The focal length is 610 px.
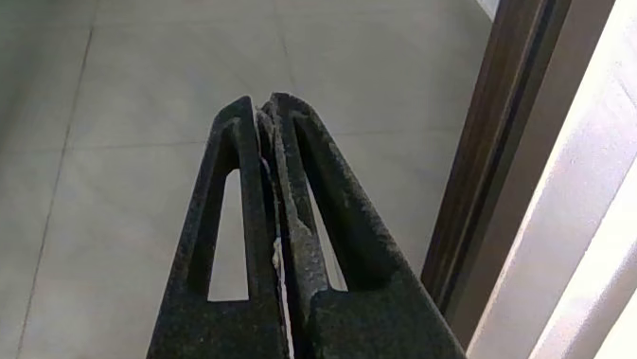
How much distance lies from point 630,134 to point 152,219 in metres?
1.05

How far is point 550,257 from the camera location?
49.4 centimetres

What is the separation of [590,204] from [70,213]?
1.10 metres

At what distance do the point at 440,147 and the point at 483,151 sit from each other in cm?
96.5

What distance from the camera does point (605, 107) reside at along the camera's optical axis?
422 mm

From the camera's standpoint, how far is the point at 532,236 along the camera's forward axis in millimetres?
517

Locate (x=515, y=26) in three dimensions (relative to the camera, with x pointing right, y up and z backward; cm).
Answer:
(14.4, 11.5, -47.5)

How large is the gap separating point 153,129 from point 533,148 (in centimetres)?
115.0

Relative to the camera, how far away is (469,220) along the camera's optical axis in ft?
1.93

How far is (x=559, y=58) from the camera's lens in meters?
0.43

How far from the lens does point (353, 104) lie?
1.59m

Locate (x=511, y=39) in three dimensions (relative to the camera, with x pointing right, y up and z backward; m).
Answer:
(0.143, 0.107, -0.482)

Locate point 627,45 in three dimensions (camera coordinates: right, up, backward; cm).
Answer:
(18.4, 8.2, -39.7)

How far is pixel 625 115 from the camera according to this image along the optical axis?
0.41 meters

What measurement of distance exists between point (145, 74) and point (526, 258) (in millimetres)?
1298

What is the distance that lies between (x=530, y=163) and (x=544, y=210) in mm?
38

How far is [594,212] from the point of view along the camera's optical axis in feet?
1.44

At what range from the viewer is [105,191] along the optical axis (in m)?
1.32
